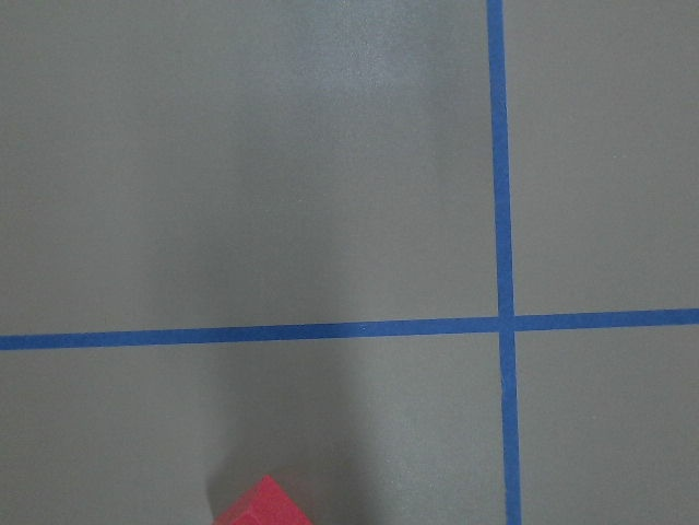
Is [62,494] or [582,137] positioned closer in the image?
[582,137]

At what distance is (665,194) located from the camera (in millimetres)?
319

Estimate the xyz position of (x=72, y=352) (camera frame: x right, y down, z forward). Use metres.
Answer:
(-0.189, 0.063, 0.344)

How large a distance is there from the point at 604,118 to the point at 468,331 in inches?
6.34

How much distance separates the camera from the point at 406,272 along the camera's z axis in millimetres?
330

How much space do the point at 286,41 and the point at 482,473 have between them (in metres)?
0.31

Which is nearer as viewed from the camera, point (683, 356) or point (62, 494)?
point (683, 356)

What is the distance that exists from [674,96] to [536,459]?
0.815 feet

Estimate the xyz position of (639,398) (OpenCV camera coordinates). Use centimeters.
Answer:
(18.8, 8.9, 32.6)

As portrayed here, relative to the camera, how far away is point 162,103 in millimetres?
334

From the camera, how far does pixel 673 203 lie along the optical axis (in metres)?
0.32

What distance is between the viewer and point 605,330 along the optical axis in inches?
12.79

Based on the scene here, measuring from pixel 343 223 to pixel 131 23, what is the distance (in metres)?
0.19

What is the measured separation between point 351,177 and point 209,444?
0.20 m

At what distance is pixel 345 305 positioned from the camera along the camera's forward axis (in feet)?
1.09

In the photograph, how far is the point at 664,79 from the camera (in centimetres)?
31.7

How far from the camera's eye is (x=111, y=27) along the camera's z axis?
0.33 meters

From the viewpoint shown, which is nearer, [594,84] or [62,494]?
[594,84]

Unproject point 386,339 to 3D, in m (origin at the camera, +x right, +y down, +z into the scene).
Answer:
(0.024, 0.052, 0.332)

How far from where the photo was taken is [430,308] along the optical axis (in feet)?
1.08

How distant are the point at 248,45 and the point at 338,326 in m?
0.19
